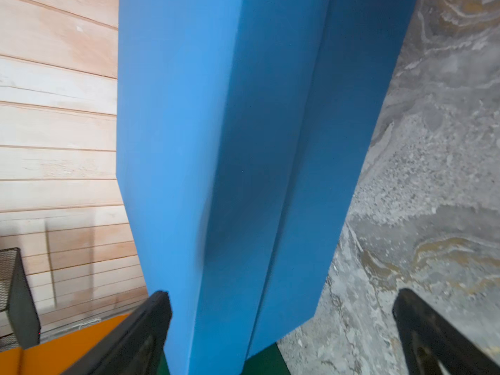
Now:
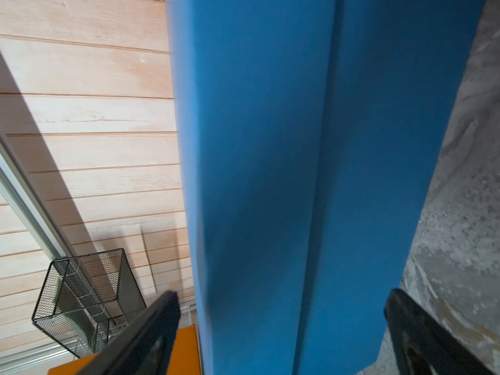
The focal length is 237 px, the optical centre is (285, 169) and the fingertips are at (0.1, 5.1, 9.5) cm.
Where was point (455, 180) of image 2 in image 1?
[379, 163]
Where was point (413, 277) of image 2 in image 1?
[346, 239]
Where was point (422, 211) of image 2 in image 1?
[355, 187]
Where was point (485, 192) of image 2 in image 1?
[396, 170]
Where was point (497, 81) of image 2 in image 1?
[406, 97]
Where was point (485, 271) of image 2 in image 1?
[394, 225]
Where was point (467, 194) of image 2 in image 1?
[385, 173]
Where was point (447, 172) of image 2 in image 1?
[374, 158]
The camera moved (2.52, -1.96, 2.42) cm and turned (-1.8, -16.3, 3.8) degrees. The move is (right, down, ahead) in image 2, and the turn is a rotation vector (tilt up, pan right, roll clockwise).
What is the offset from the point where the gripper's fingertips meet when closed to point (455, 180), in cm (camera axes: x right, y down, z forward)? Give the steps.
Match in image 1: (379, 163)
Lens distortion: small
Without the rotation = (379, 163) rotated by (1.8, 16.3, -3.8) degrees = (469, 144)
Shift in y = 144 - 180 = -36 px
Pixels from centre = 144 - 169 = -25 px
Depth = (focal length × move down - pixels from centre × move ahead) / shift = (237 × (-1.96) - (-25) × 2.42) / (-36) = (-464.52 - (-60.5)) / (-36) = -404.02 / (-36) = 11.2 cm
Right of the camera = (x - centre x) × depth / focal length = (455 - 285) × 11.2 / 237 = 8.0 cm
Down from the camera = (y - centre y) × depth / focal length = (180 - 169) × 11.2 / 237 = 0.5 cm
From the fingertips = (right, down, depth) - fingertips = (8.0, 0.5, 11.2) - (0.1, 5.1, 9.5) = (7.9, -4.6, 1.7) cm
If I closed now, would that point be between the fingertips? no
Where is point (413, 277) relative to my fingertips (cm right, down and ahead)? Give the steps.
Match in image 1: (346, 239)
Lens distortion: small
Without the rotation = (346, 239) rotated by (1.8, 16.3, -3.8) degrees = (430, 232)
Shift in y = 232 - 277 = -45 px
Pixels from centre = 232 - 169 = 63 px
Depth = (focal length × move down - pixels from centre × move ahead) / shift = (237 × (-1.96) - 63 × 2.42) / (-45) = (-464.52 - 152.46) / (-45) = -616.98 / (-45) = 13.7 cm
Right of the camera ≈ 7.4 cm
Down from the camera ≈ 5.9 cm
From the fingertips = (right, down, depth) - fingertips = (7.4, 5.9, 13.7) - (0.1, 5.1, 9.5) = (7.3, 0.8, 4.2) cm
If I closed now, would that point be between the fingertips? no
